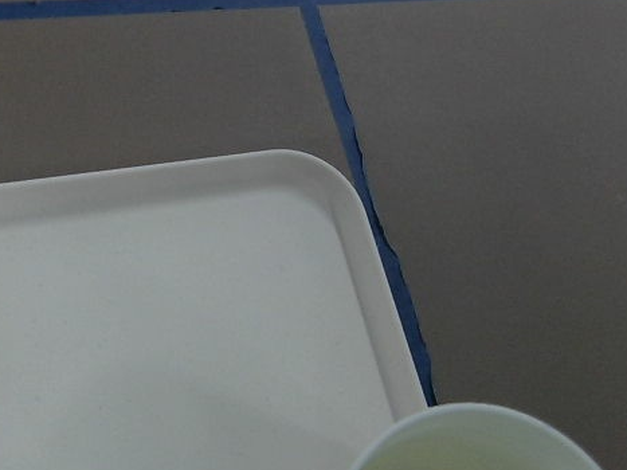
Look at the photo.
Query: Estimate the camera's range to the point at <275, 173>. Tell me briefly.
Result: 27.8cm.
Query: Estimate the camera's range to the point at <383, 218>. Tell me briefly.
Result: 29.1cm.
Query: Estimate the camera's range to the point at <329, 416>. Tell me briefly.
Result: 24.9cm.
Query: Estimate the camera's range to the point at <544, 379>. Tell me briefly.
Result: 28.3cm.
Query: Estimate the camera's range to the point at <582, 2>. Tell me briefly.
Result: 38.2cm.
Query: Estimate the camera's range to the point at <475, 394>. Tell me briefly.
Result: 27.2cm.
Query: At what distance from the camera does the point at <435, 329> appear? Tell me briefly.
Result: 27.8cm from the camera.
